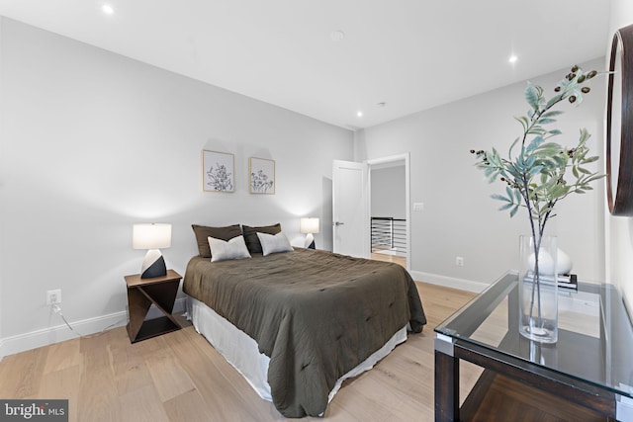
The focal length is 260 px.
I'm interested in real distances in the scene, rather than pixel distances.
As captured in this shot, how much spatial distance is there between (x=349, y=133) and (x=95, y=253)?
4.28 meters

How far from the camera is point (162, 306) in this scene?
2594mm

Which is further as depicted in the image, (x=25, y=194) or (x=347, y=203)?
(x=347, y=203)

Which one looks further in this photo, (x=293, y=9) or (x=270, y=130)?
(x=270, y=130)

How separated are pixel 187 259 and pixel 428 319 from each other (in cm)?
280

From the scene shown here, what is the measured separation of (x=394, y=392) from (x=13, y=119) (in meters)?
3.62

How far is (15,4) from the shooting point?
6.67 ft

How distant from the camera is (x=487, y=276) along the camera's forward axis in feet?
11.5

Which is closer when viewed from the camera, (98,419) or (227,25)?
(98,419)

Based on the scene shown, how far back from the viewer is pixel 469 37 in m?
2.39

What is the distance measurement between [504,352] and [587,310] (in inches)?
31.8

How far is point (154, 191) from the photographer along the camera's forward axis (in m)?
2.89

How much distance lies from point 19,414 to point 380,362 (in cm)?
228

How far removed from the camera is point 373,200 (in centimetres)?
894

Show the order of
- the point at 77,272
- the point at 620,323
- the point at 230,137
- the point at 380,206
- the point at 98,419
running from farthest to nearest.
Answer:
1. the point at 380,206
2. the point at 230,137
3. the point at 77,272
4. the point at 98,419
5. the point at 620,323

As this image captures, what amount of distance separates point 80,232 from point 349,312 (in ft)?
8.47

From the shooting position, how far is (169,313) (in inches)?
102

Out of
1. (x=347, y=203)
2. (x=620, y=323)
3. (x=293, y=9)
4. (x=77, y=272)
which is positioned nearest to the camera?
(x=620, y=323)

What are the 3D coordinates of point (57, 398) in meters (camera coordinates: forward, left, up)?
(1.65, 1.63, -1.18)

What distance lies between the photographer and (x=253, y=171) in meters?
3.69

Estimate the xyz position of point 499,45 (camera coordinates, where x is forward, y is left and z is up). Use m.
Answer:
(2.53, -1.77, 1.59)

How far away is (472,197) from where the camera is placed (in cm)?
362

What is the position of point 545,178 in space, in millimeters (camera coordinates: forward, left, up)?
(960, -837, 119)
